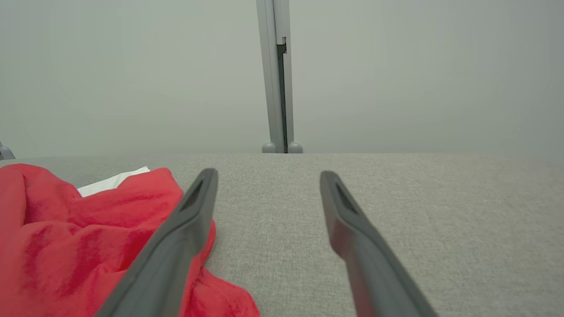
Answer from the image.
- the point at (175,60) z-depth: 0.617 metres
- the point at (315,175) z-depth: 0.334 metres
- farther from lens, the point at (419,215) or the point at (100,140): the point at (100,140)
